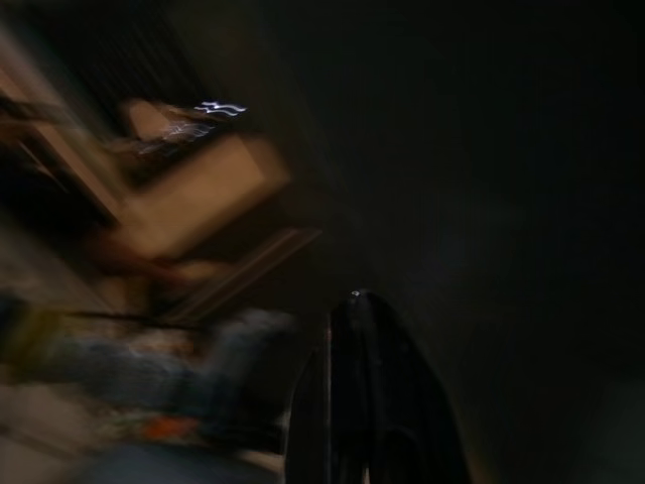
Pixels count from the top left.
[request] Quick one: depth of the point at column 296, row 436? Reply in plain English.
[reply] The image puts the point at column 296, row 436 at a depth of 7.1 centimeters.
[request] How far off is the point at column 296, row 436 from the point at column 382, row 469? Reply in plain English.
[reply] The direct distance between the point at column 382, row 469 and the point at column 296, row 436 works out to 1.5 centimeters.
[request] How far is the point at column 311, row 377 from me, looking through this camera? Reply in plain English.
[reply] By my estimate, the point at column 311, row 377 is 7.9 centimeters from the camera.
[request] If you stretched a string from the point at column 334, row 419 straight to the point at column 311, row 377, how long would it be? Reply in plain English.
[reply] From the point at column 334, row 419 to the point at column 311, row 377 it is 1.0 centimeters.
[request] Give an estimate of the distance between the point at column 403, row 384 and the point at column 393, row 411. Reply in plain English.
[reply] The distance from the point at column 403, row 384 to the point at column 393, row 411 is 0.6 centimeters.
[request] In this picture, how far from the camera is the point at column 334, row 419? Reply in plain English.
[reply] Along the camera's viewing axis, the point at column 334, row 419 is 7.0 centimeters out.
